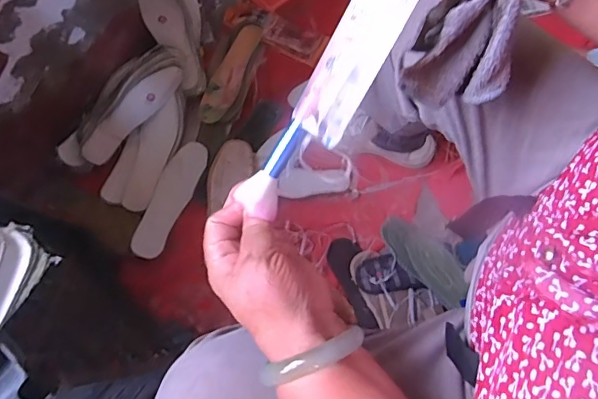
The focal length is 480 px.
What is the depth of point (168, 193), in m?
0.82
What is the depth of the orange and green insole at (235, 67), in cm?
93.6
